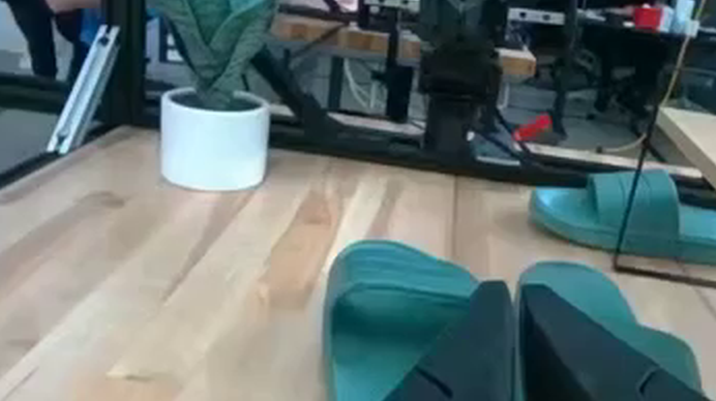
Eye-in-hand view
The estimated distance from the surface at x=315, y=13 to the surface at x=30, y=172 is 139.5 cm.
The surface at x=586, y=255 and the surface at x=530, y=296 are 52.3 cm apart.
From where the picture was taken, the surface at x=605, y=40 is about 425.6 cm away.
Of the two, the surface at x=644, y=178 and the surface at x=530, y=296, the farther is the surface at x=644, y=178.
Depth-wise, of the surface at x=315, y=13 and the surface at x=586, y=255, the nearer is the surface at x=586, y=255.
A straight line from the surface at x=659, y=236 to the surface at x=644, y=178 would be 5.7 cm long.
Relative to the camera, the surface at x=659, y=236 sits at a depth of 58.3 cm.
